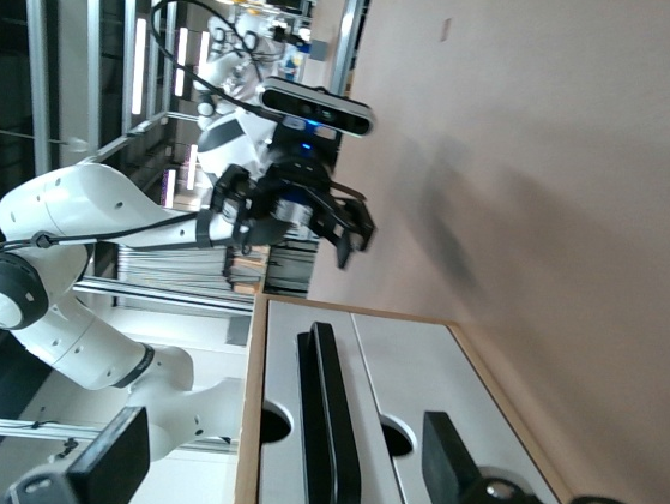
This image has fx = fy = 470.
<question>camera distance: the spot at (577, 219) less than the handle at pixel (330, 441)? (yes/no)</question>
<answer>no</answer>
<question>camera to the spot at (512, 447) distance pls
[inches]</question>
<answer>12.4 in</answer>
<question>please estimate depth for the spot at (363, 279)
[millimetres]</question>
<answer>868 mm</answer>
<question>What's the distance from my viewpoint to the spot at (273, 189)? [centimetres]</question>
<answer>47.5 cm</answer>
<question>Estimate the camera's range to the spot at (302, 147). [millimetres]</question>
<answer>472 mm</answer>
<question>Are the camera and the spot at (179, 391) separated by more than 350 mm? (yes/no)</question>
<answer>yes</answer>
